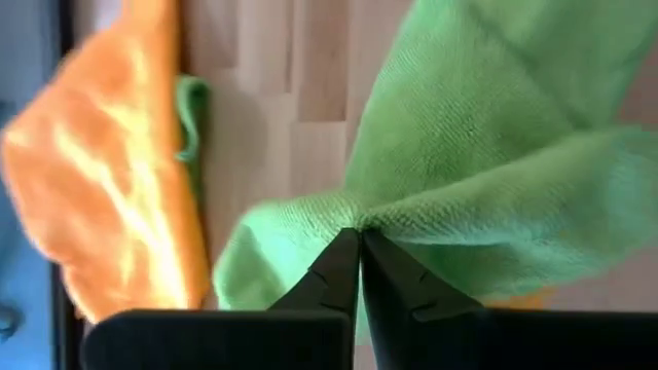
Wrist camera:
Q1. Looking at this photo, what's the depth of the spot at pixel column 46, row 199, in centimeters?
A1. Approx. 28.7 centimeters.

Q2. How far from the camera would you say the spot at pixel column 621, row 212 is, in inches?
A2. Approx. 5.6 inches.

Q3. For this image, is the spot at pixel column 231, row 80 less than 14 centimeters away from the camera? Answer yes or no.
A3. No.

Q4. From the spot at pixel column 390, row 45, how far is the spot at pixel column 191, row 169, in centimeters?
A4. Approx. 17.4 centimeters.

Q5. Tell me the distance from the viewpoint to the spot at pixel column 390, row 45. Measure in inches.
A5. Approx. 8.9 inches.

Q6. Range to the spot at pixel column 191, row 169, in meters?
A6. Approx. 0.260 meters.

